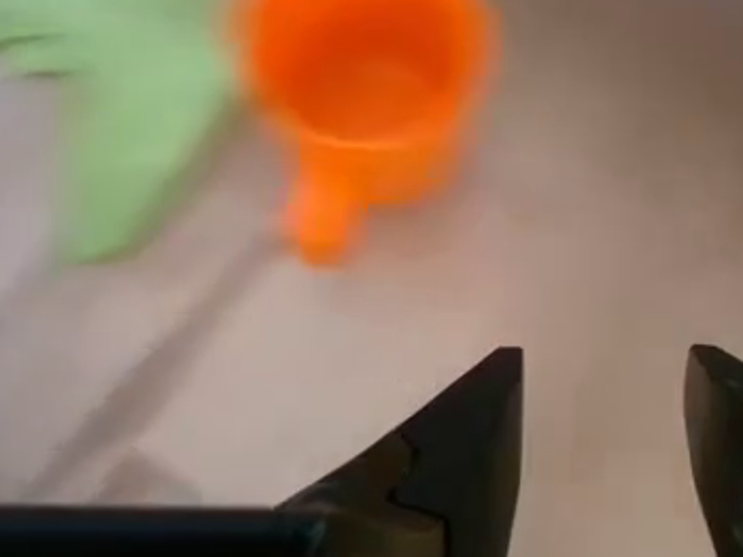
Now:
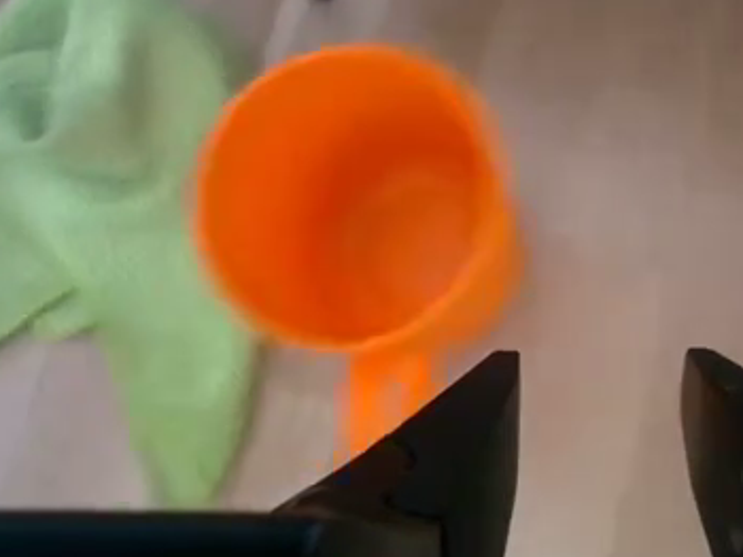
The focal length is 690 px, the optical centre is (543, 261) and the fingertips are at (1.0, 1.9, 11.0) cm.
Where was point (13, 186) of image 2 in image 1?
out of view
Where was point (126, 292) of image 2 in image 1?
[111, 52]
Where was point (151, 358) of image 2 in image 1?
[113, 115]
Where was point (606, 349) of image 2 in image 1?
[502, 260]
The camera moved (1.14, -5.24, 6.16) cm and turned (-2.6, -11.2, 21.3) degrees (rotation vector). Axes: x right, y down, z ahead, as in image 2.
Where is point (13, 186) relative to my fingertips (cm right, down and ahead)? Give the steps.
In image 1: out of view, so can't triangulate
Depth by eye ≈ 25.3 cm
Right of the camera ≈ -19.7 cm
Down from the camera ≈ -2.8 cm
Offset = (right, down, depth) − fingertips = (-19.7, -2.8, 25.3) − (1.0, 1.9, 11.0) = (-20.7, -4.7, 14.3) cm
Between the fingers? no
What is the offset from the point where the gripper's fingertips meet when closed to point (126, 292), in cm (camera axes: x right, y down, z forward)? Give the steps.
In image 1: (111, 52)
Lens distortion: small
Without the rotation = (111, 52) rotated by (2.6, 11.2, -21.3) degrees = (229, 174)
Shift in y = 174 − 292 = -118 px
Pixels from centre = 174 − 261 = -87 px
Depth = (focal length × move down − pixels from centre × move ahead) / shift = (690 × (-5.24) − (-87) × 6.16) / (-118) = (-3615.6 − (-535.92)) / (-118) = -3079.68 / (-118) = 26.1 cm
Right of the camera = (x − centre x) × depth / focal length = (126 − 543) × 26.1 / 690 = -15.8 cm
Down from the camera = (y − centre y) × depth / focal length = (292 − 261) × 26.1 / 690 = 1.2 cm
Offset = (right, down, depth) − fingertips = (-15.8, 1.2, 26.1) − (1.0, 1.9, 11.0) = (-16.8, -0.7, 15.1) cm
Between the fingers? no
